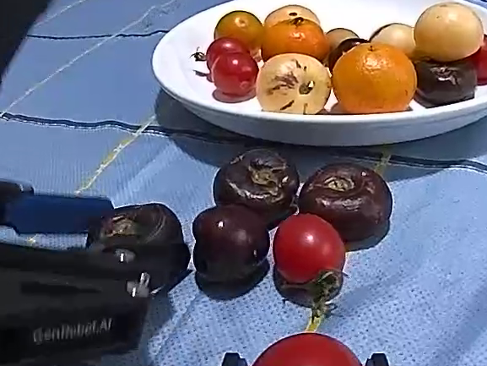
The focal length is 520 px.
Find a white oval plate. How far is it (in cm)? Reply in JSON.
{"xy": [353, 7], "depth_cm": 41.6}
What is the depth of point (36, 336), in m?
0.112
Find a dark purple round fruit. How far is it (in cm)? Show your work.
Pixel: (343, 193)
Edges: (312, 175), (386, 223)
Apparent size = sqrt((386 - 312)**2 + (223 - 175)**2) = 88 px
True size ~ 4.0 cm
Depth = focal length * true size / apparent size = 520 * 4.0 / 88 = 23.6 cm
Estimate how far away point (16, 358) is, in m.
0.108
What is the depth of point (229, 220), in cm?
20.6
